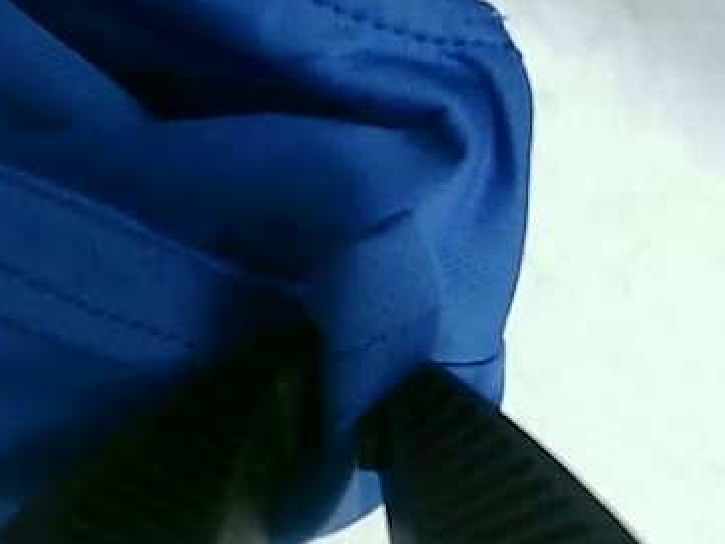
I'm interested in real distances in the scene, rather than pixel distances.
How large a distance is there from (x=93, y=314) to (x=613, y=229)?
0.317 feet

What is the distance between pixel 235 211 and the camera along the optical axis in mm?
136

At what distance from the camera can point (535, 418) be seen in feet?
0.574

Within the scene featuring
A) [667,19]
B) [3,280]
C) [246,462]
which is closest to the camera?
[246,462]

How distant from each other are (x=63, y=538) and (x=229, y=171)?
0.198 ft

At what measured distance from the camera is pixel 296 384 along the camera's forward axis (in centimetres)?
12.6

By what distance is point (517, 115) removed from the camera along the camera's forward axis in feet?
0.482

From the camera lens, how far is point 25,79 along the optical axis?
5.31 inches

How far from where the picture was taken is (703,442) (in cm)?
17.8

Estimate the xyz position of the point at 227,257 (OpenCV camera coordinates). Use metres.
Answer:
(-0.021, -0.002, 0.139)

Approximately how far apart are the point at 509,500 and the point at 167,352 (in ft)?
0.190

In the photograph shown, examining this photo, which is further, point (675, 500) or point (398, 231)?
point (675, 500)

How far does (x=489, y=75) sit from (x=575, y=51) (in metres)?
0.034

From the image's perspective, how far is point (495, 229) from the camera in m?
0.151

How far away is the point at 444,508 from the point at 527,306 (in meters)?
0.079

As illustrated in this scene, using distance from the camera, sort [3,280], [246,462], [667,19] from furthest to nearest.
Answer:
[667,19], [3,280], [246,462]

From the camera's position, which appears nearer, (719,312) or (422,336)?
(422,336)

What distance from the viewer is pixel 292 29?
0.134m

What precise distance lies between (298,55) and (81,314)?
5.0 cm

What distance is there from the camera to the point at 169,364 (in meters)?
0.135

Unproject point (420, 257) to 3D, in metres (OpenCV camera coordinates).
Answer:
(0.008, -0.002, 0.130)

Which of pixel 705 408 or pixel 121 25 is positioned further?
pixel 705 408

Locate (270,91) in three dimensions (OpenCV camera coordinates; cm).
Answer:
(-1.4, -2.8, 14.1)
